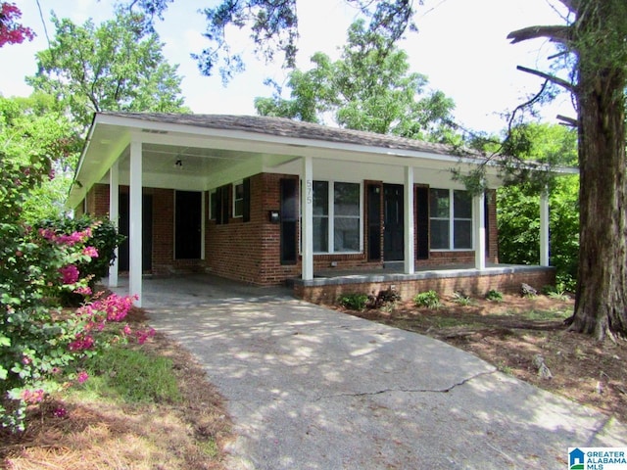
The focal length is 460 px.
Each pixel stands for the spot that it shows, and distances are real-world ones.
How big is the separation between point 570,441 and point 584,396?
117 centimetres

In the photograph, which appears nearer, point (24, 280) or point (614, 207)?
point (24, 280)

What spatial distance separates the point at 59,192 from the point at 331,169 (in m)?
13.8

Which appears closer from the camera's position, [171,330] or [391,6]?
[171,330]

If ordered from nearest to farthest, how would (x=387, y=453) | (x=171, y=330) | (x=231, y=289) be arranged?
1. (x=387, y=453)
2. (x=171, y=330)
3. (x=231, y=289)

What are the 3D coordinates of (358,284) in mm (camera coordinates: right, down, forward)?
(881, 978, 9117)

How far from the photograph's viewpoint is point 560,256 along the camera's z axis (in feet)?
43.8

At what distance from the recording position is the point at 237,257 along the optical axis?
11195 mm

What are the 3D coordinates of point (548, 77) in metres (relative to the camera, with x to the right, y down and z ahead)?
(3.21, -2.15, 6.30)

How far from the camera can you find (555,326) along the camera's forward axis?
6961 mm

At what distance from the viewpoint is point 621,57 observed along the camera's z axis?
15.3 ft

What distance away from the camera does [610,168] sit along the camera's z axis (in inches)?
253

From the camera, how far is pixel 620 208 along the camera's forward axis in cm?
647

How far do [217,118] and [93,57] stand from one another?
20.0 m

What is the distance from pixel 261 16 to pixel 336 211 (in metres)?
5.04

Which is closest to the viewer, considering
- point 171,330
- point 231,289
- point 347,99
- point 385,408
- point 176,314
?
point 385,408

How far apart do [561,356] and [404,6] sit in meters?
5.85

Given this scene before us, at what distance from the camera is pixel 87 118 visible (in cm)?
2384

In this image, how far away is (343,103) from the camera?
85.6ft

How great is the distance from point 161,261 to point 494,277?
342 inches

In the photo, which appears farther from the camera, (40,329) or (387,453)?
(387,453)

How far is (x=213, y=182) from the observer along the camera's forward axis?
41.6 feet

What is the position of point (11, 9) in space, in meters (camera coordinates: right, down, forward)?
(-1.69, -1.26, 2.58)
